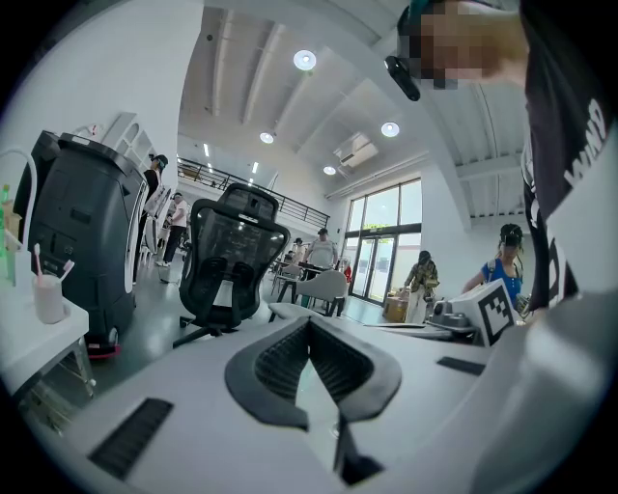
Is it the case that pixel (318,173) is closer to the camera than pixel (421,149)?
(A) Yes (B) No
(B)

How far away does pixel (207,307) sit from the point where this was shot?
(A) 0.34 m (B) 0.66 m (C) 1.27 m (D) 2.48 m
(B)

What's the range from the camera to pixel (427,161)?
(A) 3.24 m (B) 10.85 m (C) 5.93 m
(A)

